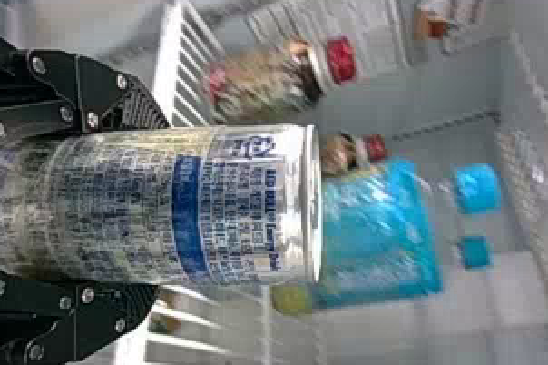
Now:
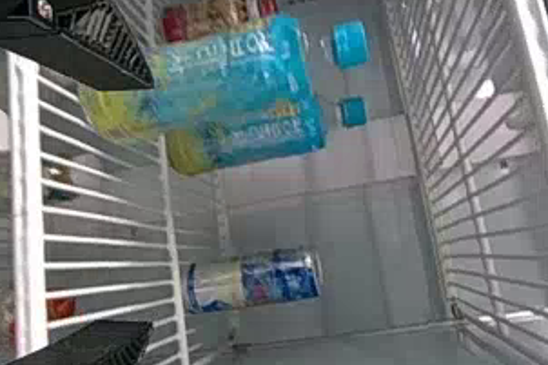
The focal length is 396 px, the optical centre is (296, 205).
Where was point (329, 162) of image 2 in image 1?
[446, 304]
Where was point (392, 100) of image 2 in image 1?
[514, 233]
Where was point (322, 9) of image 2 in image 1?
[427, 144]
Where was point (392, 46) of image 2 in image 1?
[506, 173]
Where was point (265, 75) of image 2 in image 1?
[381, 223]
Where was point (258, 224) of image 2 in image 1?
out of view
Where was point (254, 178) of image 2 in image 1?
[358, 317]
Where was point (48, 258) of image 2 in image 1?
out of view
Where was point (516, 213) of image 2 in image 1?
out of view
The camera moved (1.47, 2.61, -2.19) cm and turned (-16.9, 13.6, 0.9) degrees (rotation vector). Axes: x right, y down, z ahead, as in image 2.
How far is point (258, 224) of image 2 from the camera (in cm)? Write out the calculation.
Same point in image 1: out of view, so can't triangulate
Estimated depth ≈ 55.4 cm
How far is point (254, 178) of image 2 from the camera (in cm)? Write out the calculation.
Same point in image 1: (358, 317)
Lens distortion: small
With the camera's turn undone = (358, 317) rotated by (16.9, -13.6, -0.9) degrees = (263, 196)
Disparity in y = 196 - 178 = 18 px
Pixels from centre = 196 - 205 = -9 px
Depth = (focal length · move down - pixels from centre · move ahead) / disparity = (396 · 2.61 - (-9) · (-2.19)) / 18 = (1033.56 - 19.71) / 18 = 1013.85 / 18 = 56.3 cm
